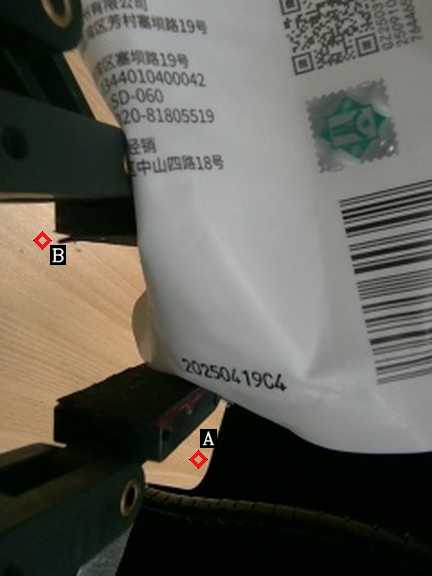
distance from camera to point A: 36 cm
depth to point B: 21 cm
